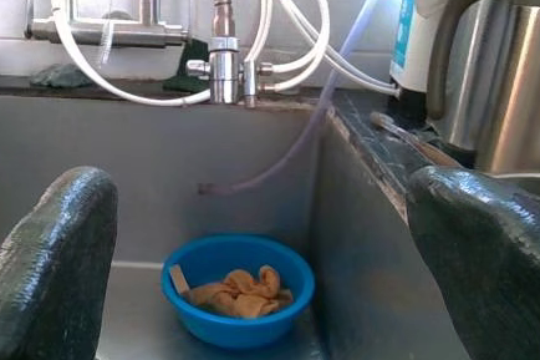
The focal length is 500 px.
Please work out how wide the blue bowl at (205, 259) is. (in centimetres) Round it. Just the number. 15
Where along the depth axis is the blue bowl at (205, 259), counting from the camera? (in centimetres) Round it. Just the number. 59
